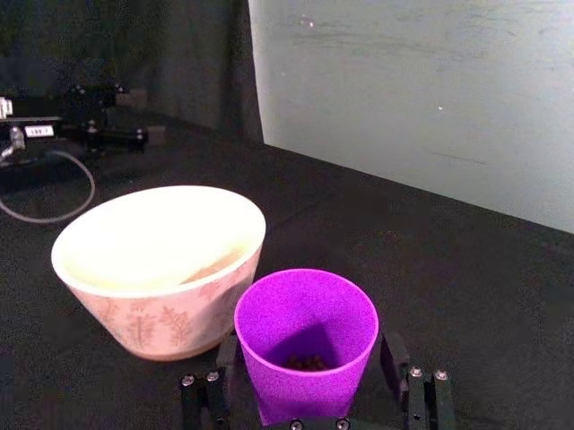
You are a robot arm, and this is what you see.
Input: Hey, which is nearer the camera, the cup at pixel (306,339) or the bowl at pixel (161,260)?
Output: the cup
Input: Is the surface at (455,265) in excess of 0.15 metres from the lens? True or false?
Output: true
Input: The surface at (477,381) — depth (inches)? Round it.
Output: 9 inches
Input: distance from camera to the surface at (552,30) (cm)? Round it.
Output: 54 centimetres
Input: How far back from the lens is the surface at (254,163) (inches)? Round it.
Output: 21 inches
